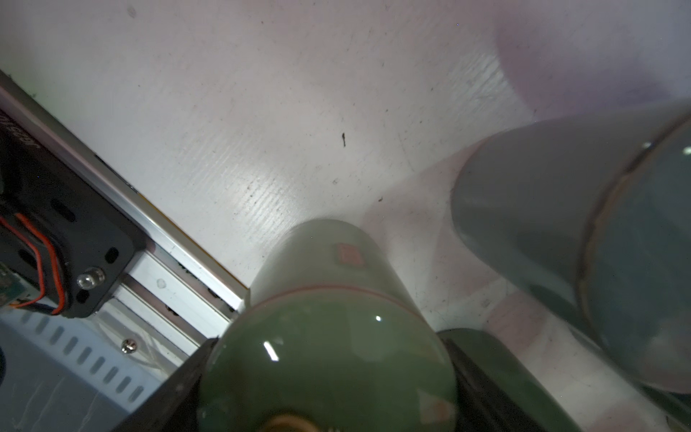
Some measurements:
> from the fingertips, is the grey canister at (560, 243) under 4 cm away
no
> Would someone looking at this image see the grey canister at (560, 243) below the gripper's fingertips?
no
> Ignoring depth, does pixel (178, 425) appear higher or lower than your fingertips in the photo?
lower
